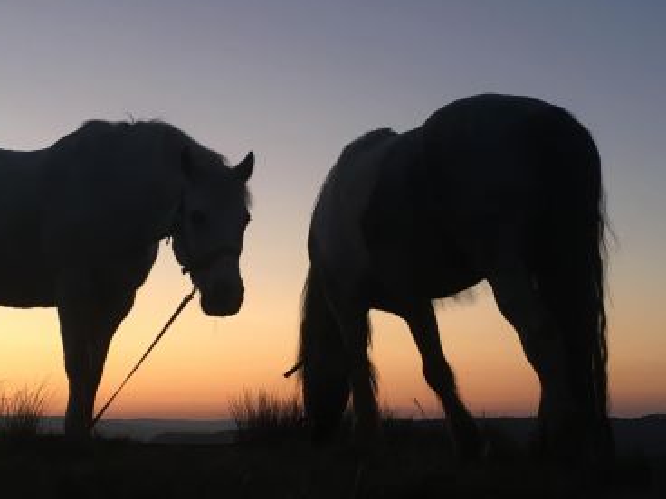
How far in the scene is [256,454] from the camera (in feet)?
19.4

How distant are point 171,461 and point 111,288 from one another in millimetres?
2424

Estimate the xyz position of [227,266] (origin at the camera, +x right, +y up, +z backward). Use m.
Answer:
(-0.68, -0.11, -6.93)

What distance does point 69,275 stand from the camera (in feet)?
23.8

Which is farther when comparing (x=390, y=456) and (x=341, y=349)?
(x=341, y=349)

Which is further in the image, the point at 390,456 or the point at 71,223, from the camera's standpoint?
the point at 71,223

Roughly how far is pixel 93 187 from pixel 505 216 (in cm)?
299

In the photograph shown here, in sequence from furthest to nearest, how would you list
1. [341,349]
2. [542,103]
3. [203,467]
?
[341,349] → [542,103] → [203,467]

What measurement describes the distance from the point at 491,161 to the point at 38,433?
3.35 metres

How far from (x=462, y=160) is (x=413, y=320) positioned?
1.52m

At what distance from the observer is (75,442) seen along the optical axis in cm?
629

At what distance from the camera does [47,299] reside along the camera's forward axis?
822 centimetres

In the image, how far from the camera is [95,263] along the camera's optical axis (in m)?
7.24

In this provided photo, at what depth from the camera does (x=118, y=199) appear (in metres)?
7.31

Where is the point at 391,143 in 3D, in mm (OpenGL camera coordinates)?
(372, 675, -6931)

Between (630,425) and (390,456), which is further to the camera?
(630,425)

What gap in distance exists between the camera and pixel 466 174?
6.06m

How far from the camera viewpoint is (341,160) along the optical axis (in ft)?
26.6

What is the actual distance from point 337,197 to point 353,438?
170cm

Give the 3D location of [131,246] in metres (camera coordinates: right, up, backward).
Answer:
(-1.37, 0.02, -7.26)

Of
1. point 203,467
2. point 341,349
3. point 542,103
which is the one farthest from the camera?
point 341,349

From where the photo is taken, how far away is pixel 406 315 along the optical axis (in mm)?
7251

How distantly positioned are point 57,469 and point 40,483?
1.34 feet
